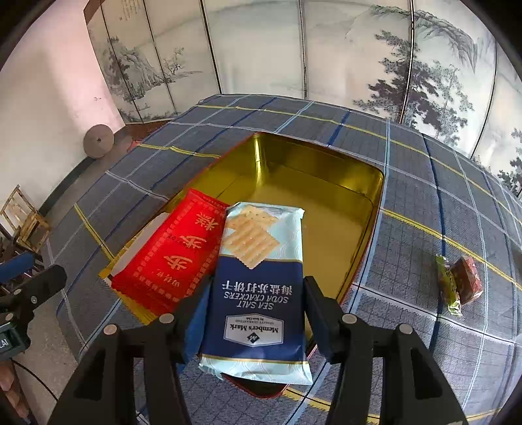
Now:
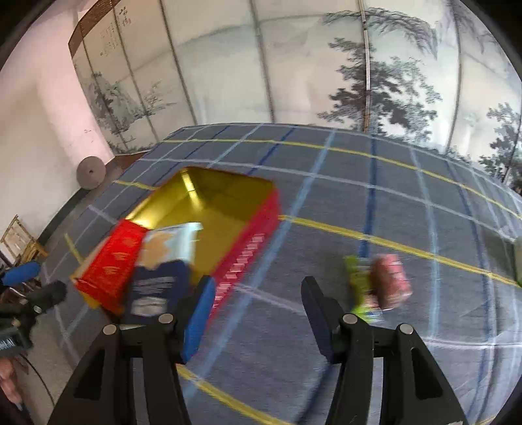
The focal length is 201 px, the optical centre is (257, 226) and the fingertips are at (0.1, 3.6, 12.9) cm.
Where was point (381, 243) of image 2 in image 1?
[452, 244]
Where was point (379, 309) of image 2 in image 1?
[459, 305]
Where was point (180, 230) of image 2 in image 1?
[289, 215]
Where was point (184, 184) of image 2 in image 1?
[255, 152]
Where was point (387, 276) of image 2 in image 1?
[471, 276]
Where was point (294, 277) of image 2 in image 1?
[398, 273]
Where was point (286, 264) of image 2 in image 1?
[389, 260]
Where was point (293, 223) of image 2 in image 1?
[386, 215]
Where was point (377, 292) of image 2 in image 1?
[460, 290]
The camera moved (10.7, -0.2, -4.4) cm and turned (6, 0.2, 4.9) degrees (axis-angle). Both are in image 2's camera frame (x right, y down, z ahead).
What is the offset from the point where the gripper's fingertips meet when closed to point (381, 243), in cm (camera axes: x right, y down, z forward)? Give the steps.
Same point in image 1: (452, 244)
Lens distortion: too large to triangulate
Depth by eye ≈ 20.9 cm
Right of the camera ≈ 15.0 cm
Down from the camera ≈ 2.1 cm
From the fingertips = (right, down, depth) - fingertips = (15.0, 2.1, 20.9) - (0.1, 3.6, 12.9) = (14.9, -1.5, 8.0) cm
Between the fingers? no
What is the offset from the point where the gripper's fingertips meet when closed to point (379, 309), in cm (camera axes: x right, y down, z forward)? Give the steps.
Same point in image 1: (459, 305)
Lens distortion: too large to triangulate
Depth by eye ≈ 15.4 cm
Right of the camera ≈ 11.7 cm
Down from the camera ≈ 7.9 cm
From the fingertips = (right, down, depth) - fingertips = (11.7, 7.9, 15.4) - (0.1, 3.6, 12.9) = (11.6, 4.3, 2.5) cm
Between the fingers? no
